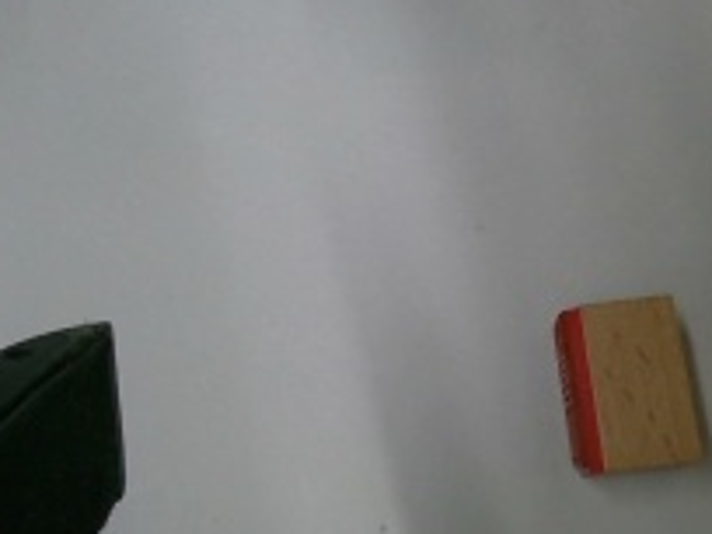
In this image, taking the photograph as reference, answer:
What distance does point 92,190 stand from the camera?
20.2cm

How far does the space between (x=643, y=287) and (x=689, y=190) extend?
28mm

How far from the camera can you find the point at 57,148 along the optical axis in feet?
0.680

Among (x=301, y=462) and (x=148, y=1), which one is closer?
(x=301, y=462)

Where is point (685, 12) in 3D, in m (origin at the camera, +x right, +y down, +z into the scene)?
(0.087, -0.067, 0.195)

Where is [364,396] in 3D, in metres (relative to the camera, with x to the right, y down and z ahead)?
(0.002, 0.030, 0.176)

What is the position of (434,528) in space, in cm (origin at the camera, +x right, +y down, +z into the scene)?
(1.8, 5.8, 16.5)

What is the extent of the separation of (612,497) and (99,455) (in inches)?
4.64

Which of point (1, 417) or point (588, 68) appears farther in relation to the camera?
point (588, 68)

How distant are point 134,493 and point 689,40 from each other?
6.99 inches

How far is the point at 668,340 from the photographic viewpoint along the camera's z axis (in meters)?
0.155

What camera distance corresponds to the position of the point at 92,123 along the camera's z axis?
208 mm

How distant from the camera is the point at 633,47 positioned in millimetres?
194

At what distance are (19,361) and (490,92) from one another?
0.145m

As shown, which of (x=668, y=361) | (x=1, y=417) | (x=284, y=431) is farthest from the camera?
(x=284, y=431)

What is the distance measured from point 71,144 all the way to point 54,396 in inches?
5.72

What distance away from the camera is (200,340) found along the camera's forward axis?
18.5 centimetres

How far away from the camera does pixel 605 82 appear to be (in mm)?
192

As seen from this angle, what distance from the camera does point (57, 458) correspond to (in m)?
0.077

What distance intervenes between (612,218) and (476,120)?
0.140ft

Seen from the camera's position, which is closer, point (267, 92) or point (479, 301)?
point (479, 301)

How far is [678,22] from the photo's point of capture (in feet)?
0.639

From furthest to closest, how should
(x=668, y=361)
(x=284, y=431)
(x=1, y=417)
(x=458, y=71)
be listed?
(x=458, y=71) > (x=284, y=431) > (x=668, y=361) > (x=1, y=417)
